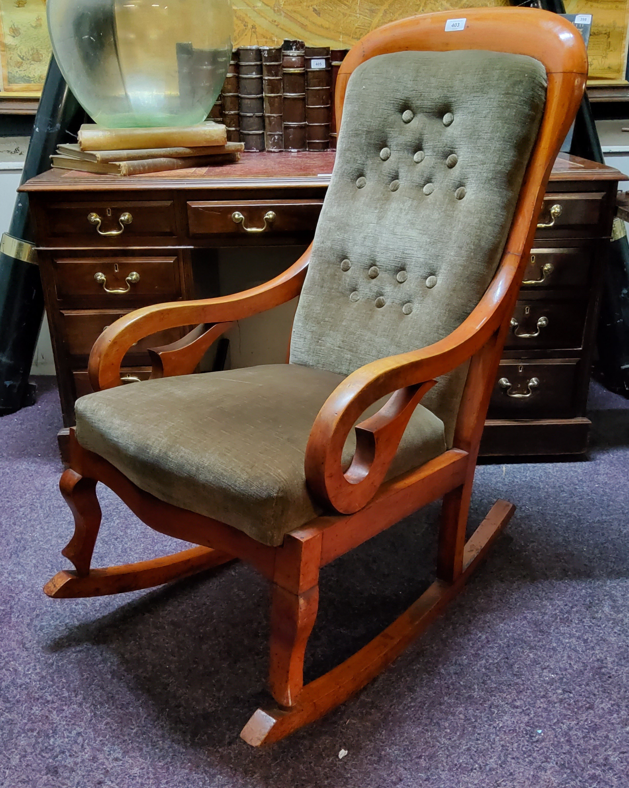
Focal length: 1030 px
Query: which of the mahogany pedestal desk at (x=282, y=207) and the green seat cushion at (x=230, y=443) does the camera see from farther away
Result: The farther one is the mahogany pedestal desk.
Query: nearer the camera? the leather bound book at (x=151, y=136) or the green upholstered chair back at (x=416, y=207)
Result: The nearer one is the green upholstered chair back.
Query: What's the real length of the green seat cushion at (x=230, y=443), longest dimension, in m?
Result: Roughly 0.55 meters.
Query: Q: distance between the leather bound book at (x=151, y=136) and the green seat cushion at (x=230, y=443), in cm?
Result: Roughly 94 centimeters in a straight line.
